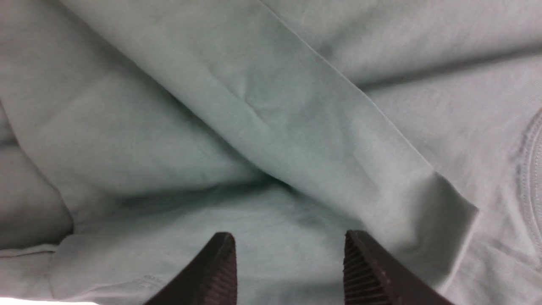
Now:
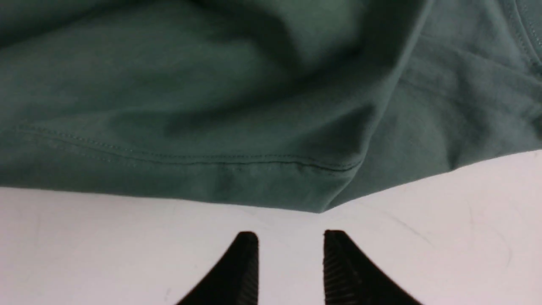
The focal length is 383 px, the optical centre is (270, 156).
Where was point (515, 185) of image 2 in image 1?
out of view
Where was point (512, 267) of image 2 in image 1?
out of view
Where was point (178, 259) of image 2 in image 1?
out of view
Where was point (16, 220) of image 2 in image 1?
out of view
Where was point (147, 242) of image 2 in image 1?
out of view
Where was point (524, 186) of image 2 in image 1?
out of view
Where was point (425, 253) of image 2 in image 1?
out of view
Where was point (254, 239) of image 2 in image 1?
on the gripper
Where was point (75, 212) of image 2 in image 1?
out of view
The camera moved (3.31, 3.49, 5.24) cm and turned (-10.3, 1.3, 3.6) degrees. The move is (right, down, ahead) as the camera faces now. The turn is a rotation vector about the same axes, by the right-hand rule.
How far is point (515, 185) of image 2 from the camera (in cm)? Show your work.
In image 1: out of view, so can't triangulate
Depth by eye ~ 22.4 cm
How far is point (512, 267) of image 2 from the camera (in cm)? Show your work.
In image 1: out of view, so can't triangulate
Depth by eye ~ 24.1 cm
